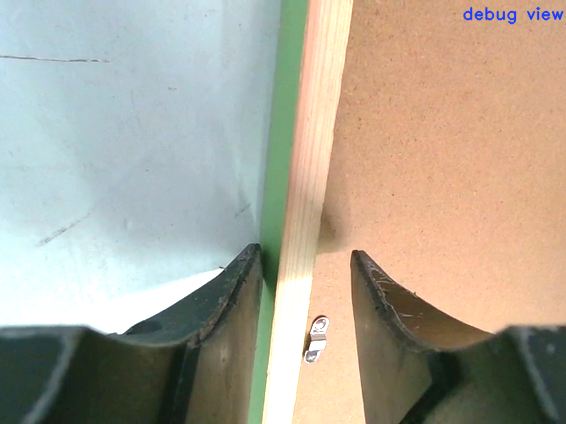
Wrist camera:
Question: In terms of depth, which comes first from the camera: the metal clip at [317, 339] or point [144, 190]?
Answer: point [144, 190]

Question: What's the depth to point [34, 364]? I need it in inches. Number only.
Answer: 1.3

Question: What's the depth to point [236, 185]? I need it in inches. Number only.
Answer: 5.5

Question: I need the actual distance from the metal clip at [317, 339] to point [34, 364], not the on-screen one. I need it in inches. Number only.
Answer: 6.1

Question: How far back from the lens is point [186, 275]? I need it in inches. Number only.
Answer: 5.7

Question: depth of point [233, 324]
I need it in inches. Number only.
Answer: 3.0

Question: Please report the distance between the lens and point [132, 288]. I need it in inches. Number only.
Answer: 5.5

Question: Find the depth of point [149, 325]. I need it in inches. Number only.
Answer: 3.0

